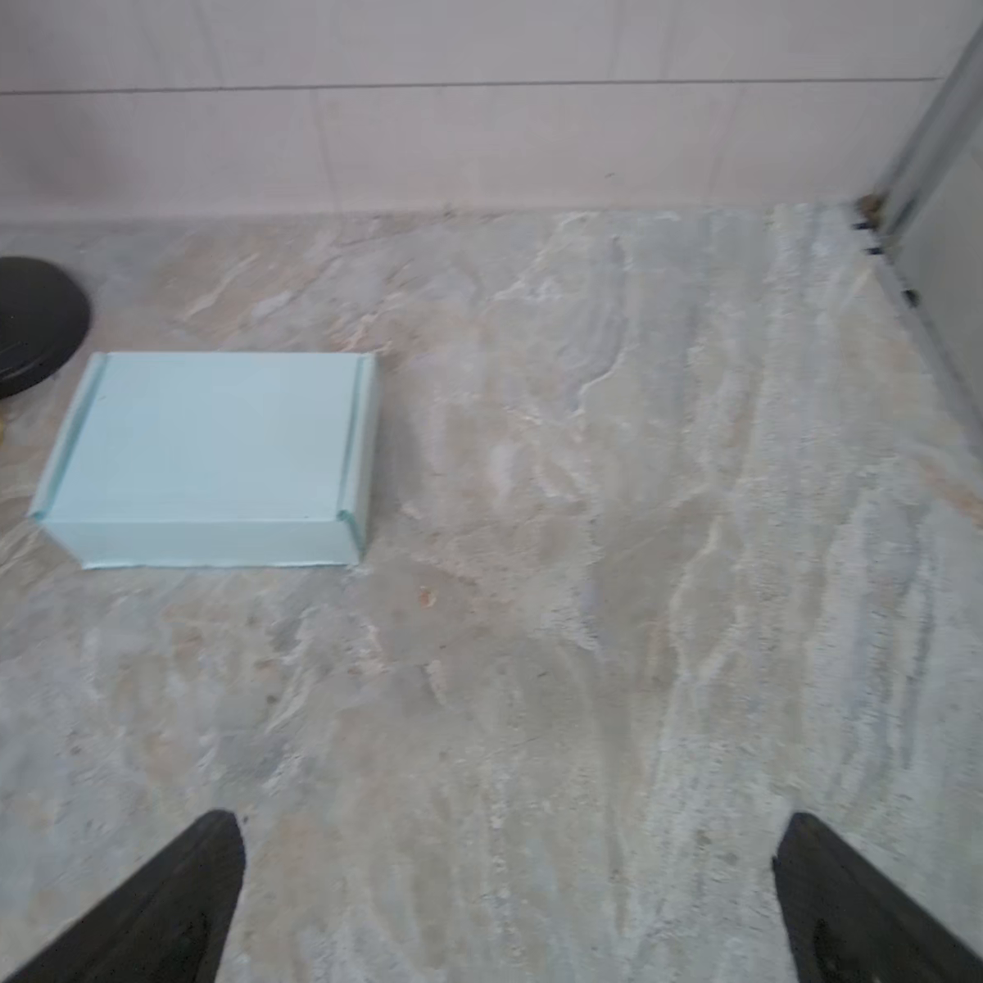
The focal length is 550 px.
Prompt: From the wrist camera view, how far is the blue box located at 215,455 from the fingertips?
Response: 10.0 in

